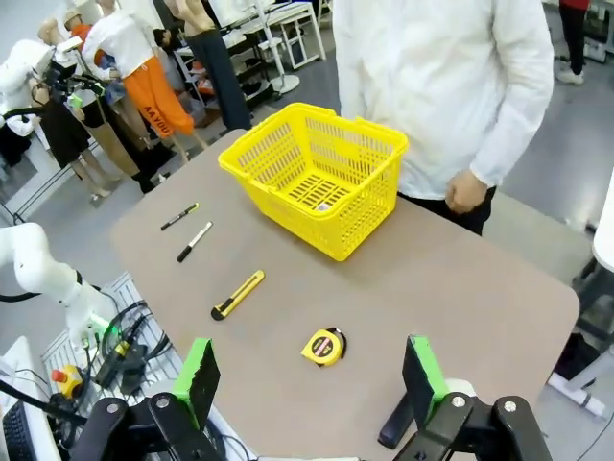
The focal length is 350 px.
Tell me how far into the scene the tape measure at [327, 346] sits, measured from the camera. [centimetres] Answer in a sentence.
The distance between the camera and the tape measure at [327, 346] comes out to 58.8 cm.
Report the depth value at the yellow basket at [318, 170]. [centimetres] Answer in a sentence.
The distance between the lens and the yellow basket at [318, 170] is 90.8 cm.
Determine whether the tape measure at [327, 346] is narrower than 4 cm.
No.
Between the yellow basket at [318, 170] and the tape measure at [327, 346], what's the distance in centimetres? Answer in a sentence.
From the yellow basket at [318, 170] to the tape measure at [327, 346] it is 48.7 cm.
